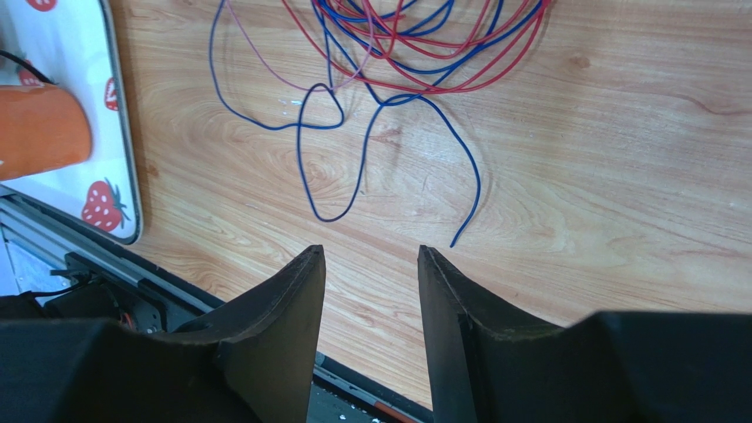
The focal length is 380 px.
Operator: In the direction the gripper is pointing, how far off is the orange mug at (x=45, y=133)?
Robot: 20.5 centimeters.
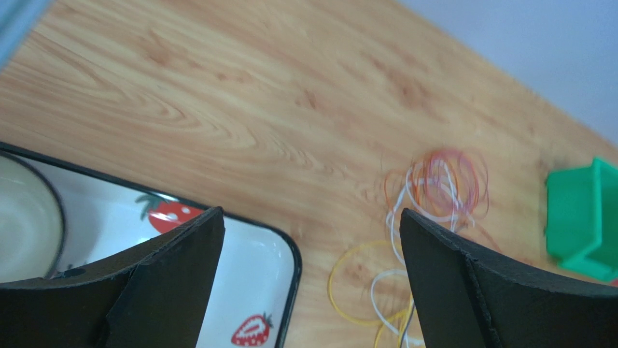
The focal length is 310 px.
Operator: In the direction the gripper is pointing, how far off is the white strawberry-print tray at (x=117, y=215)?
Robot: 7.9 centimeters.
